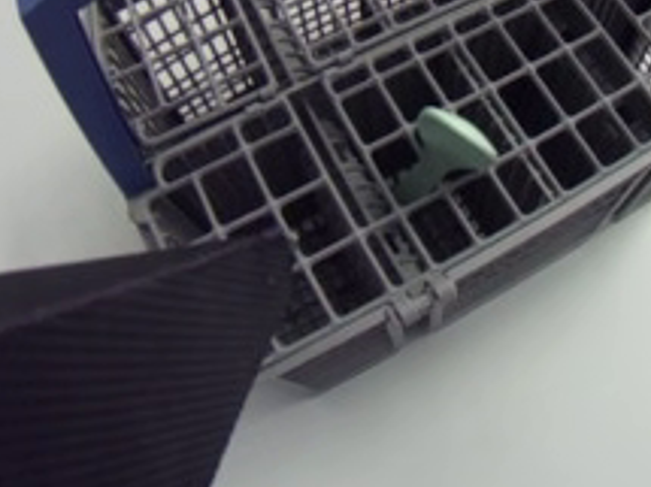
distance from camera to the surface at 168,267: 8.2 cm
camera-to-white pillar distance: can't see any white pillar
